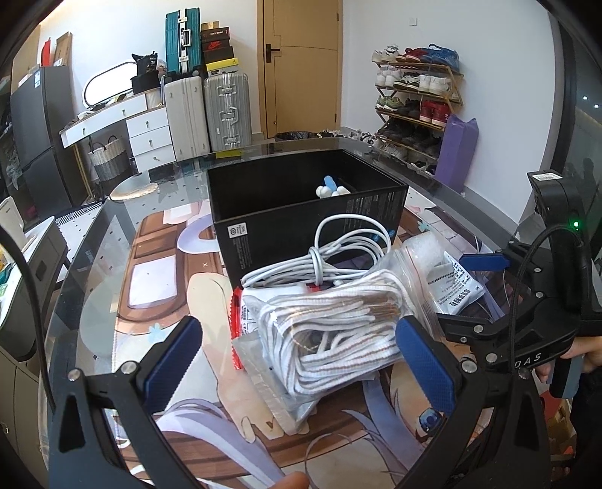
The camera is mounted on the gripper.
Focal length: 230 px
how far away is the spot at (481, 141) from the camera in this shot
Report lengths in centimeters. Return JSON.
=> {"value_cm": 102.1}
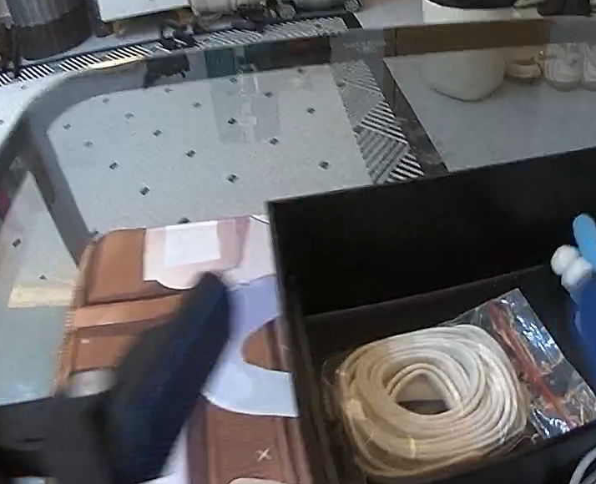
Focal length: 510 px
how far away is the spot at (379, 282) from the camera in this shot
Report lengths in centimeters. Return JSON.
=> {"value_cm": 22.9}
